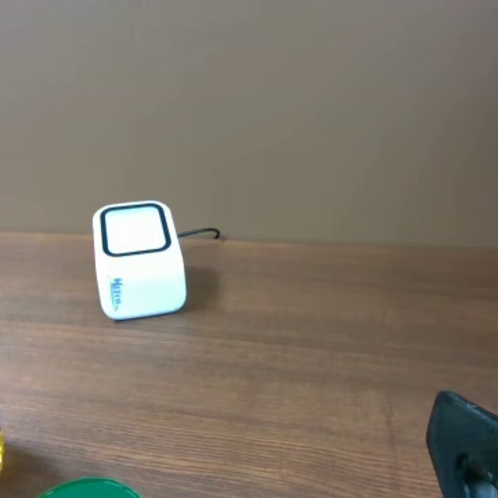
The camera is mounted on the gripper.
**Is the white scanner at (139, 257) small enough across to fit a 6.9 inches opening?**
yes

